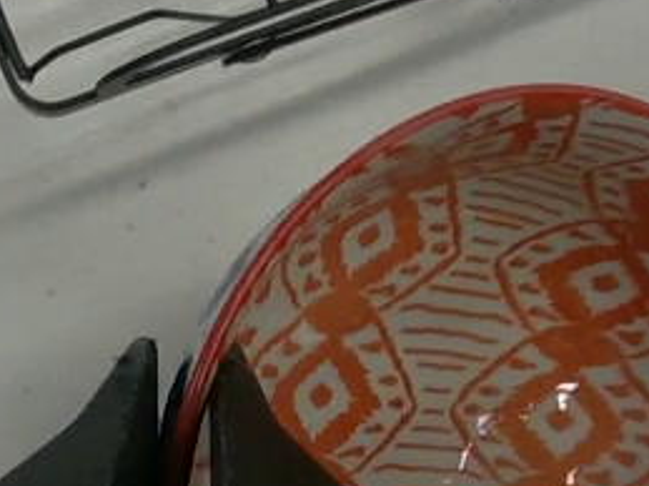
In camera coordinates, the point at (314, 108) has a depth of 36.0 cm.
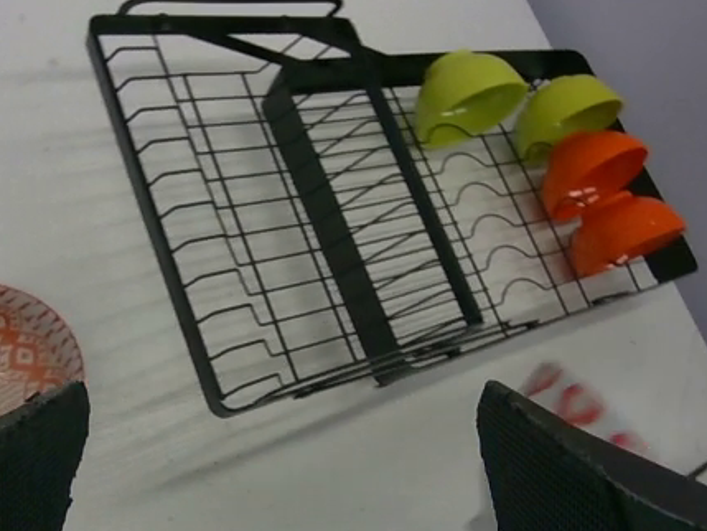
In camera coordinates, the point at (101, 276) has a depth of 46.7 cm.
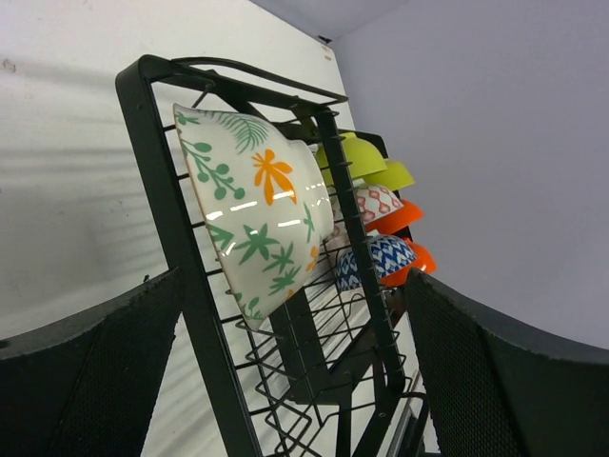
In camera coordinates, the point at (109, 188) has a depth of 27.1 cm.
